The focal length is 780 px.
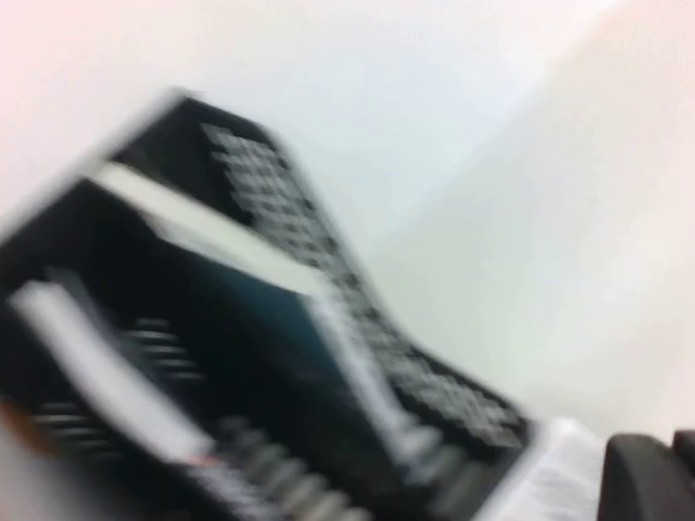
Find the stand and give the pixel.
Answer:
(138, 397)

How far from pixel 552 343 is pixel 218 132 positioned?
0.30m

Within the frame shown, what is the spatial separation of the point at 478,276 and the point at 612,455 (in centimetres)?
55.9

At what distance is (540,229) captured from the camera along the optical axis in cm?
67.8

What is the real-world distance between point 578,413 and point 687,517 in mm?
491

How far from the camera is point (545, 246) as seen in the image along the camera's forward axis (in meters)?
0.66

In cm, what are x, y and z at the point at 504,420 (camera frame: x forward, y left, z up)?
(49.8, -10.1, -10.3)

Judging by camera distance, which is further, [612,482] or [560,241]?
[560,241]

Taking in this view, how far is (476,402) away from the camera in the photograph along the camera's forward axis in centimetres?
51.0

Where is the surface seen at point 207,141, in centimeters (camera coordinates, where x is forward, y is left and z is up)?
(46.6, 8.3, 7.0)

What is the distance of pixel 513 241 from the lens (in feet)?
2.22

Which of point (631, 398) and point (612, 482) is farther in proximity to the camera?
point (631, 398)

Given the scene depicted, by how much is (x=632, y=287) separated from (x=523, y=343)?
0.10m

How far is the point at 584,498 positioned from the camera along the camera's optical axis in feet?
1.47

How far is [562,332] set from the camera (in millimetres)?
601

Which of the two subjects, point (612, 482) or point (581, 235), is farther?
point (581, 235)

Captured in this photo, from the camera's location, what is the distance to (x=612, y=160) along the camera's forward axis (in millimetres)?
710

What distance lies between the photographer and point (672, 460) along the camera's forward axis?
0.10 m
